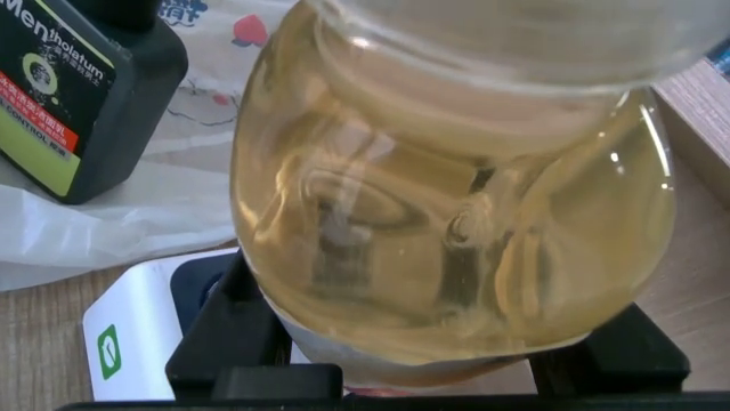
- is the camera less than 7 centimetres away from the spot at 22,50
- No
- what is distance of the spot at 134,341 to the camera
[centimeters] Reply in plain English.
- 13.6 centimetres.
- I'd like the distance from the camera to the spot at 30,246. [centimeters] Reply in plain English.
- About 13.3 centimetres.
